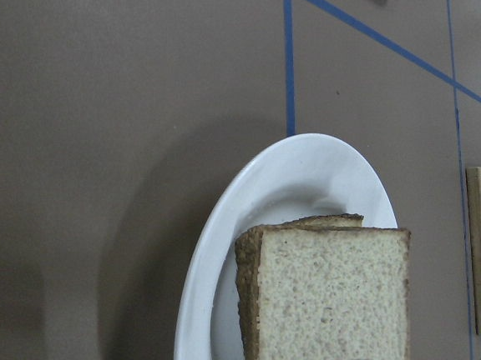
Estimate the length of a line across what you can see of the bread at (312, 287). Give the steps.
Real span ≈ 10.4 cm
Endpoints: (237, 287), (407, 287)
Apparent span = 407 − 237 = 170 px
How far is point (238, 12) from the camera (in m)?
0.255
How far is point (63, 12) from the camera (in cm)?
17.6
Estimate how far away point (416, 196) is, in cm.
43.3
